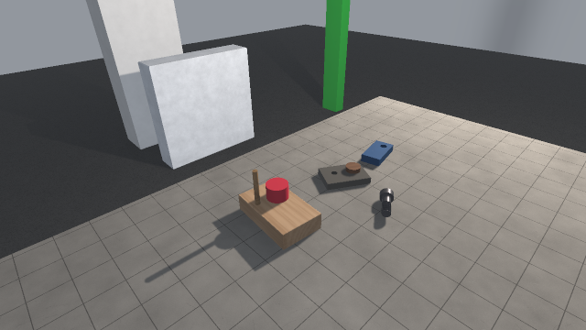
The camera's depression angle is 31 deg.
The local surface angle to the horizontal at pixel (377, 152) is 2 deg.
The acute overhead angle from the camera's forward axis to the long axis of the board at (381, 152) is 35 deg.
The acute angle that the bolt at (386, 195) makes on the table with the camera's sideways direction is 76 deg.
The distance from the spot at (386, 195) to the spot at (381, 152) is 12.2cm.
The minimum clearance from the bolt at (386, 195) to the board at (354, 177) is 3.5cm.
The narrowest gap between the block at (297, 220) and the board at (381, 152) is 16.0cm.
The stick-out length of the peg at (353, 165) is 0.7cm.
